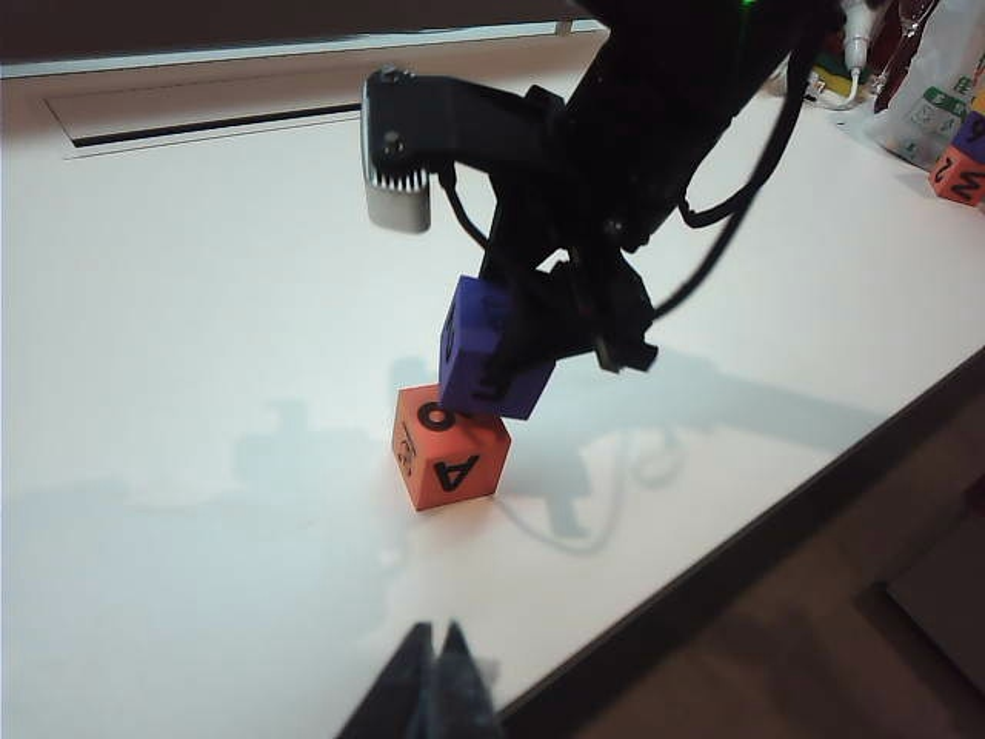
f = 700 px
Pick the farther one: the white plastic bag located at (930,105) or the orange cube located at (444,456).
white plastic bag

